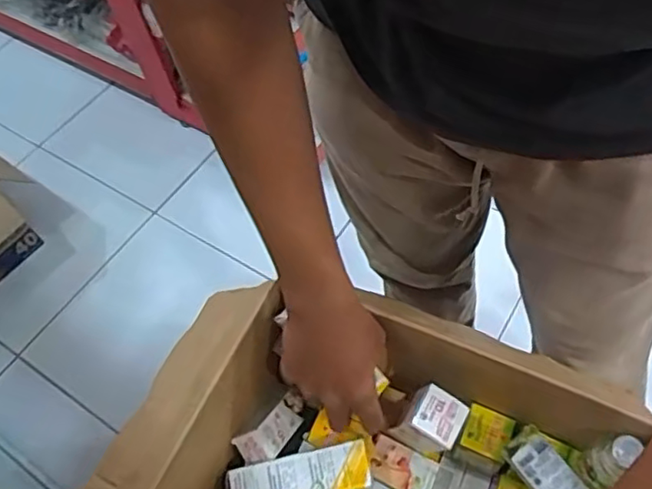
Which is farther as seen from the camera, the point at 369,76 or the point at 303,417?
the point at 303,417

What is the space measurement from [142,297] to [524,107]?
3.629 feet

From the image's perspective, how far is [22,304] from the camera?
4.497 feet

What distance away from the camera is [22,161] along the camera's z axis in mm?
1594

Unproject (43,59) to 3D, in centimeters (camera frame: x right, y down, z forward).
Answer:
(-80.9, -53.9, 176.5)

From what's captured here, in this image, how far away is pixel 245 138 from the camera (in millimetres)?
370

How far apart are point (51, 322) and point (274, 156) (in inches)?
44.44

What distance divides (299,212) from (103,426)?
0.947m

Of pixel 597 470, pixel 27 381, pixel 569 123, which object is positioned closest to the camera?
pixel 569 123

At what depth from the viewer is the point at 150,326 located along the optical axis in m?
1.331

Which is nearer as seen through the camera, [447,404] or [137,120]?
[447,404]

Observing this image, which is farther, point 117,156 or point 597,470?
point 117,156

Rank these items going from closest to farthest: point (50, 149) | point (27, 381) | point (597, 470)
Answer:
1. point (597, 470)
2. point (27, 381)
3. point (50, 149)

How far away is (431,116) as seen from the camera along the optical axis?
1.450 feet

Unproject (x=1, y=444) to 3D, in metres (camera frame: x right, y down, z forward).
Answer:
(-0.557, 0.339, 1.117)

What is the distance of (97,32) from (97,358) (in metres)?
0.801

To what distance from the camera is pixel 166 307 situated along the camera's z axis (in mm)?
1350

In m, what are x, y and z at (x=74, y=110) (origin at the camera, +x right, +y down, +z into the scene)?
(-0.678, -0.371, 1.668)

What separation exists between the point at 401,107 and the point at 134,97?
142.3 cm

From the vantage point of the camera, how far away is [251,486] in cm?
55.0

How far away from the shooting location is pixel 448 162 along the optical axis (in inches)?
20.45

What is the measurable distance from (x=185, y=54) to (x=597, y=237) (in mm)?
356

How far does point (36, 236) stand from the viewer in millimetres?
1414
